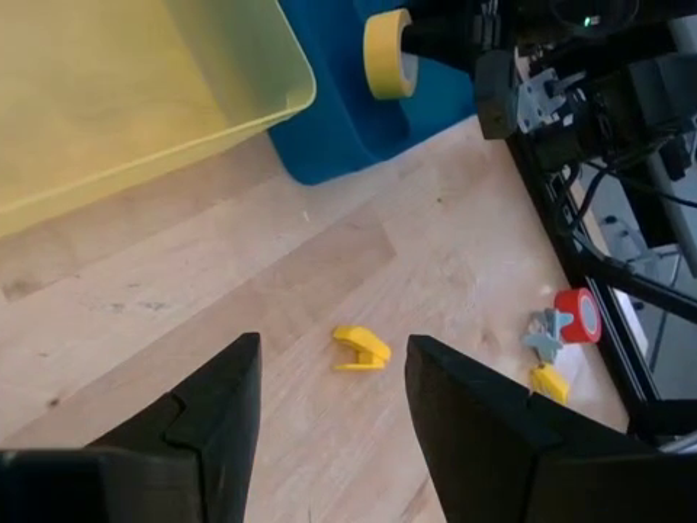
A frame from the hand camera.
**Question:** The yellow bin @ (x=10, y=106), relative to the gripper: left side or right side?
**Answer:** For the yellow bin @ (x=10, y=106), it's left.

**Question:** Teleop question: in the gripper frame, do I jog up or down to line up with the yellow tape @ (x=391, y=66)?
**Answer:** Move up.

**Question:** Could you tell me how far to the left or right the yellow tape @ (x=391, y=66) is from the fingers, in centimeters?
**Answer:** I'd say 6.5 centimeters to the right.

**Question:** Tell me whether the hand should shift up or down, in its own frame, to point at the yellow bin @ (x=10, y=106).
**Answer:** The gripper should go up.

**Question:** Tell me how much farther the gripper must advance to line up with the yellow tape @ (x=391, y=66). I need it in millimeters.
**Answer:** 274 millimeters forward.

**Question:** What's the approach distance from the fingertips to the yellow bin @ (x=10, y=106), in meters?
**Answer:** The yellow bin @ (x=10, y=106): 0.130 meters.

